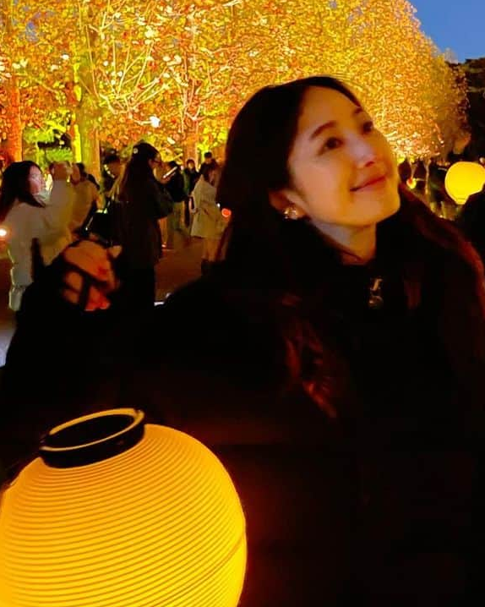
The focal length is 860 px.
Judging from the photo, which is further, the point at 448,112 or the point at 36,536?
the point at 448,112

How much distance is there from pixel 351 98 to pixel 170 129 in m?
23.3

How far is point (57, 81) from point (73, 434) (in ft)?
70.4

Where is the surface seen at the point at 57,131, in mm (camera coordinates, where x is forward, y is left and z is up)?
(36313, 7929, 7353)

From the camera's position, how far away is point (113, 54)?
19704 millimetres

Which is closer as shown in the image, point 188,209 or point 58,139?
point 188,209

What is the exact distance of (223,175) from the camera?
175 cm

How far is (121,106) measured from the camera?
800 inches

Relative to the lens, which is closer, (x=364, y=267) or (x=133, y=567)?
(x=133, y=567)

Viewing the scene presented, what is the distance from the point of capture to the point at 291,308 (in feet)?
4.86

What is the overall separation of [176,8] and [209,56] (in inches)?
77.3

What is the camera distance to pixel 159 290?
42.4 feet

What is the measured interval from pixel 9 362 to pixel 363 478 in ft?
2.31

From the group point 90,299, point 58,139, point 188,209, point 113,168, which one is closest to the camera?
point 90,299

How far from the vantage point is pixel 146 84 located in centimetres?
2055

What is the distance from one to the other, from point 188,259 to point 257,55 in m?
11.0

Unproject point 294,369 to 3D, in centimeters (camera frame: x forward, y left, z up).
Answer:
(142, -8, -11)

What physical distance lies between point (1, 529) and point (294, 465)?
1.50ft

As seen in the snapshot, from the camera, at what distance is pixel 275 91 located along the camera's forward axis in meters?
1.70

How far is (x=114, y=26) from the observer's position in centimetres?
1930

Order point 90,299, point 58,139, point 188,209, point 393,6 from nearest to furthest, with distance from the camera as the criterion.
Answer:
point 90,299 < point 188,209 < point 58,139 < point 393,6

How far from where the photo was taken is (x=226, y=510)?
1.35 meters

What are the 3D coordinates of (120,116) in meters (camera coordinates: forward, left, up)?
(20.42, 2.94, 4.51)
